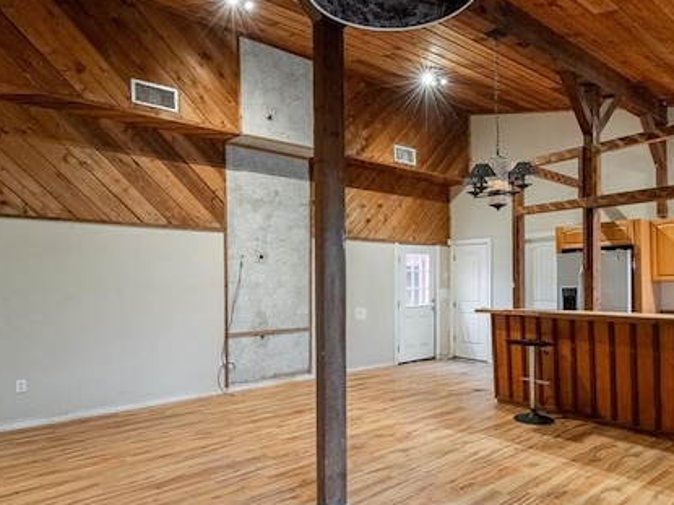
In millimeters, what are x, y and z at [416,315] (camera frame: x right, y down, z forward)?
(1324, 1049, 7838)

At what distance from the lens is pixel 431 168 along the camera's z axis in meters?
7.59

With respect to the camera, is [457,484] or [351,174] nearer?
[457,484]

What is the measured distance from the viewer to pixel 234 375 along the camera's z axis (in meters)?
5.88

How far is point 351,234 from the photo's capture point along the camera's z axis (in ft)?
23.3

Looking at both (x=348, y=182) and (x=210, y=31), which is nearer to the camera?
(x=210, y=31)

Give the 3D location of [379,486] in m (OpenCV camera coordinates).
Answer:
(0.28, 1.50, 3.02)

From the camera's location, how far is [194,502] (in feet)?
9.62

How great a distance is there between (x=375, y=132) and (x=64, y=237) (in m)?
4.07

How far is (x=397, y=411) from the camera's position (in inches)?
189

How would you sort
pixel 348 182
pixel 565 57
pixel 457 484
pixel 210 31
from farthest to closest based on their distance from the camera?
pixel 348 182, pixel 210 31, pixel 565 57, pixel 457 484

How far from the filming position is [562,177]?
5.81 meters

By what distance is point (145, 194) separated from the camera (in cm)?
540

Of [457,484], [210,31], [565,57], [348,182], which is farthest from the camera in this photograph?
[348,182]

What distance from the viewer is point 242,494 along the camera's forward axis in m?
3.01

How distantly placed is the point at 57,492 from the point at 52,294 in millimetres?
2218

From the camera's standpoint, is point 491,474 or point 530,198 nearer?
point 491,474

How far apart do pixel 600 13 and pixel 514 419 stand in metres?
3.52

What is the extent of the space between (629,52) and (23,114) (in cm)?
564

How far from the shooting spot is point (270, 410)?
16.4 feet

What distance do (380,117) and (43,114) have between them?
404 cm

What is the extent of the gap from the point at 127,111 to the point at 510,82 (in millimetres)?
4475

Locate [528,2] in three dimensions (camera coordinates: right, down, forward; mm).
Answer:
(1509, -1944, 3810)
